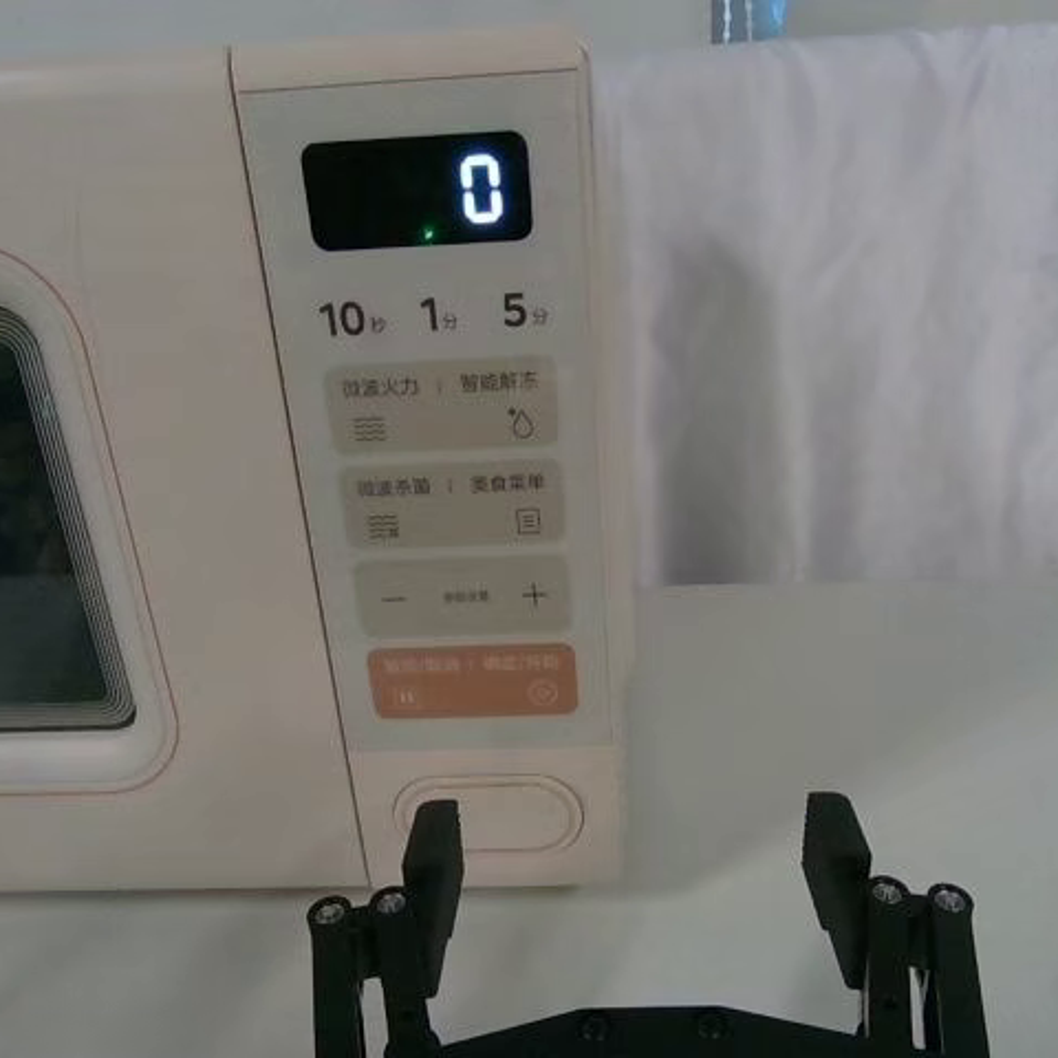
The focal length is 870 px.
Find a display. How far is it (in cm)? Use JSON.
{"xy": [424, 188], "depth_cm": 20.0}
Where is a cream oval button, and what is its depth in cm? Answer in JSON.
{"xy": [512, 814], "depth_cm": 26.2}
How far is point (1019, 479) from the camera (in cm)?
56.9
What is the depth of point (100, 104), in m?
0.196
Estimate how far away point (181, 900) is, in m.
0.288
